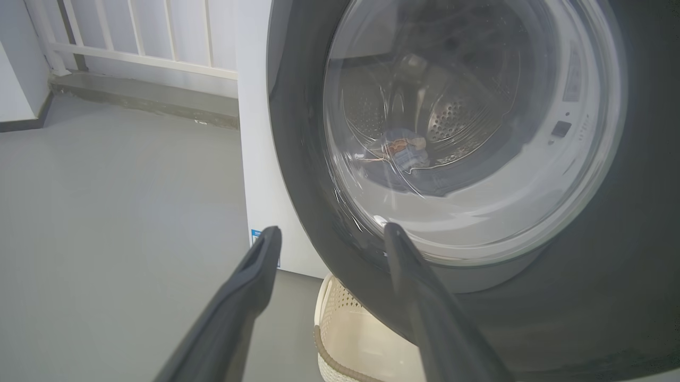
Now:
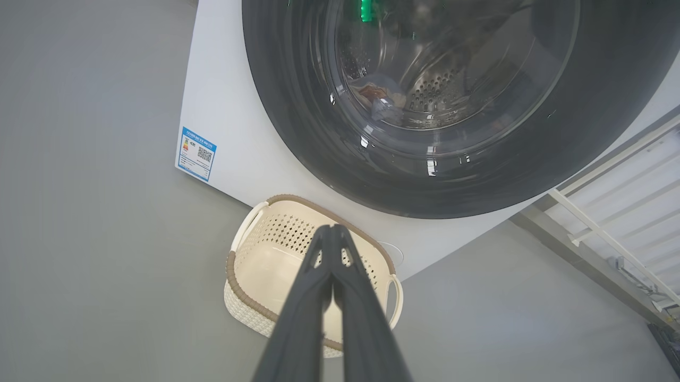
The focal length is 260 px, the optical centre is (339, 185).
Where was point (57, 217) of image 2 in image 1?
[172, 332]
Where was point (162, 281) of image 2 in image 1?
[265, 368]
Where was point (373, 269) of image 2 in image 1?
hidden
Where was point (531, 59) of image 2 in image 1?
[517, 76]
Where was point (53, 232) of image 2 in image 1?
[172, 345]
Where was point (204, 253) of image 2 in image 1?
[292, 333]
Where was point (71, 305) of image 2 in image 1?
out of view
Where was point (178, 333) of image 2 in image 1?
out of view
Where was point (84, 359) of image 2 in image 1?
out of view
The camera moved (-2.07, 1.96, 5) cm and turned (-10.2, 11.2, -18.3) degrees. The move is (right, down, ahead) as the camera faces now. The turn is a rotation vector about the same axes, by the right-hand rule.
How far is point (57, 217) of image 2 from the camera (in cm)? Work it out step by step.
In image 1: (172, 332)
Lens distortion: too large to triangulate
Estimated depth ~ 38.6 cm
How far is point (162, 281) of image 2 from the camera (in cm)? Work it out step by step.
In image 1: (265, 368)
Lens distortion: small
With the camera's turn undone = (265, 368) rotated by (10.2, -11.2, 18.3) degrees = (169, 281)
Shift in x = 169 - 162 = 7 px, too small to triangulate
Estimated depth ~ 40.9 cm
